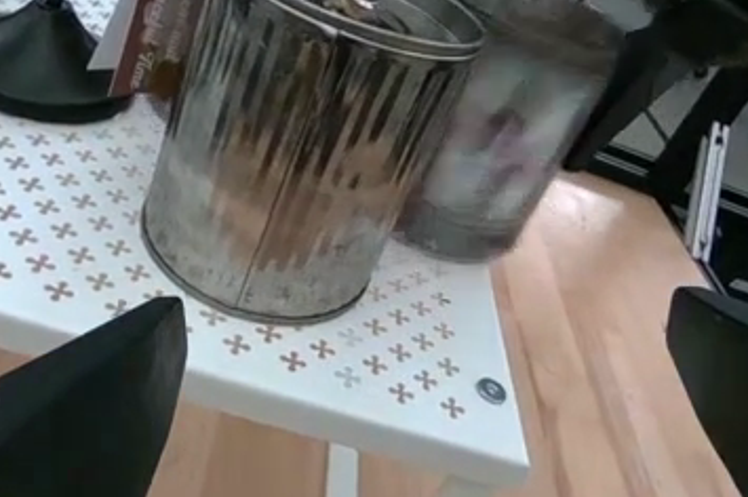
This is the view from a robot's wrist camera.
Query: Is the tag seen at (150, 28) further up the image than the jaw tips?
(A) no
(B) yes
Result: (B)
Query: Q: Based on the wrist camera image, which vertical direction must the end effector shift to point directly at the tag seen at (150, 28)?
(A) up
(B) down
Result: (A)
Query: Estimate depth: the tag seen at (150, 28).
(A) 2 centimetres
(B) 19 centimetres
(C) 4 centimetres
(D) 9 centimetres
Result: (B)
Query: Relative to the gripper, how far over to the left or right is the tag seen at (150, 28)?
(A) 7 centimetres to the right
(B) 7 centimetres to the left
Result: (B)
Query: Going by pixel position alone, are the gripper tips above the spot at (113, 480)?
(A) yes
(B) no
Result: (A)
